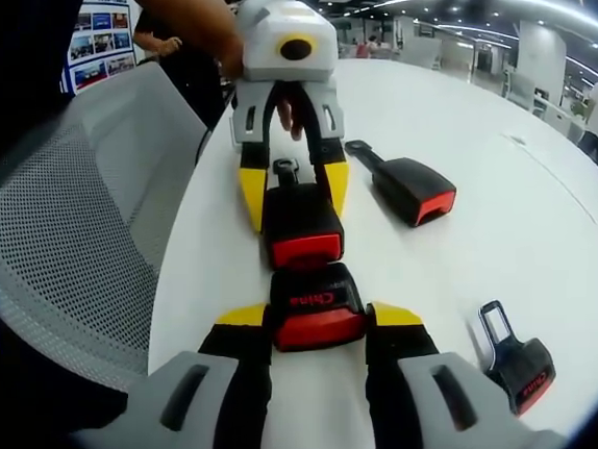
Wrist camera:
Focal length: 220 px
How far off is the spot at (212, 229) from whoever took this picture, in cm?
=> 19.1
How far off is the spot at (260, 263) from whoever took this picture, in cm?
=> 16.0
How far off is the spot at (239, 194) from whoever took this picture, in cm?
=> 22.6
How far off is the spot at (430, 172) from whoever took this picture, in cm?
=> 16.6
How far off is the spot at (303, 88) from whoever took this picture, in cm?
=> 16.6
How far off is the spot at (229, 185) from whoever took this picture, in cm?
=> 23.9
